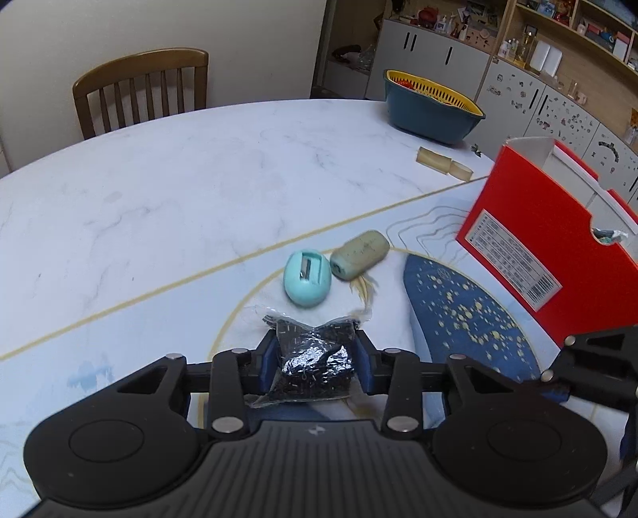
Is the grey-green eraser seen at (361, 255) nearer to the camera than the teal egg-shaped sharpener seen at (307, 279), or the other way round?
The teal egg-shaped sharpener.
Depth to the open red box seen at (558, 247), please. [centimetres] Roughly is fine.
Around 18 cm.
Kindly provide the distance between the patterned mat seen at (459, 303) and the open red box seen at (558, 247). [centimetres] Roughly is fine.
Around 10 cm.
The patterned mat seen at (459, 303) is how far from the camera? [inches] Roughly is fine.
Around 9 in.
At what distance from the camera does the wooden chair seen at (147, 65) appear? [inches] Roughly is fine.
Around 26 in.
